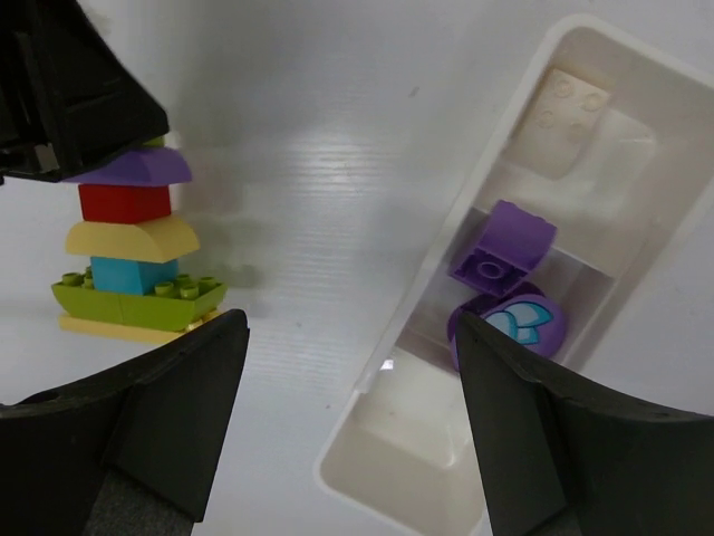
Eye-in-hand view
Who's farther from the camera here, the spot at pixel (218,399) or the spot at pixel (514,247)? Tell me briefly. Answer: The spot at pixel (514,247) lies farther out.
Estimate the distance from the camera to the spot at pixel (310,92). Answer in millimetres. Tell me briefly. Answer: Approximately 258 mm.
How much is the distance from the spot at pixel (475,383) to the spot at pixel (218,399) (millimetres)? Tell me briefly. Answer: Close to 72 mm.
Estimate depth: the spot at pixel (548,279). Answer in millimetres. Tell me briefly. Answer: Depth: 261 mm.
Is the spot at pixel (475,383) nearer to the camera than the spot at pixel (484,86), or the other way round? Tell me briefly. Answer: The spot at pixel (475,383) is closest.
